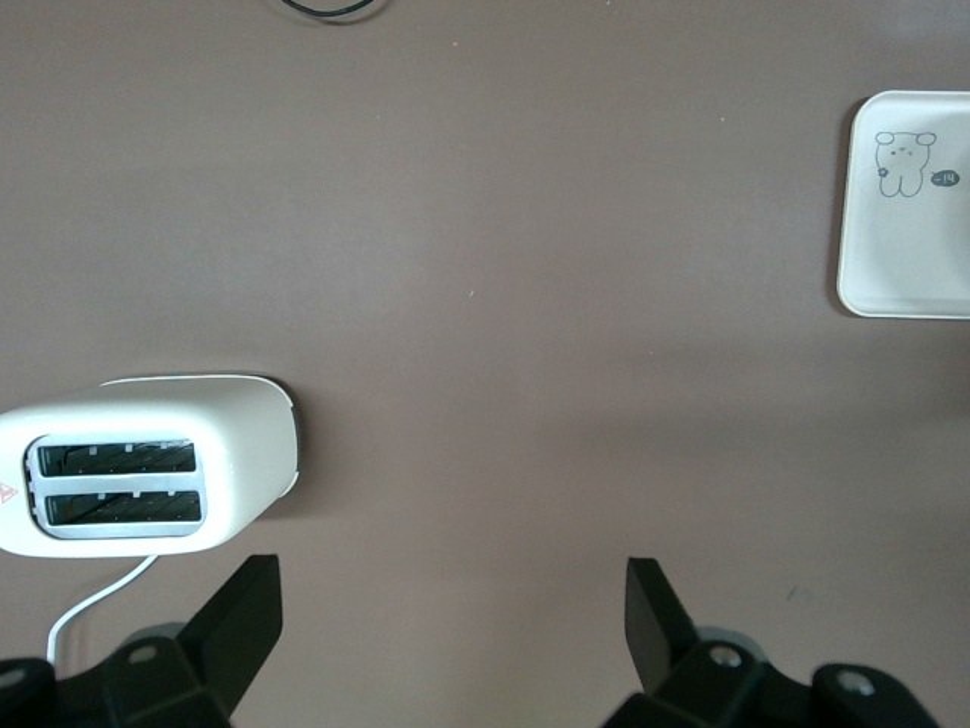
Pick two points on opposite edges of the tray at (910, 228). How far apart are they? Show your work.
Physical size: about 22.5 cm
Opposite edges: (903, 91), (903, 317)
Size in the image = 317 - 91 = 226 px
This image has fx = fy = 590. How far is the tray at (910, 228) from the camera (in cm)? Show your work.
Depth = focal length * physical size / size in the image = 590 * 22.5 / 226 = 58.7 cm
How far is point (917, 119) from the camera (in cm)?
58.3
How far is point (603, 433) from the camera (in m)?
0.623
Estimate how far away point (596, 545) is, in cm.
63.8
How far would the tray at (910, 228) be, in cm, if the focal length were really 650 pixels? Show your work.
Depth = focal length * physical size / size in the image = 650 * 22.5 / 226 = 64.7 cm
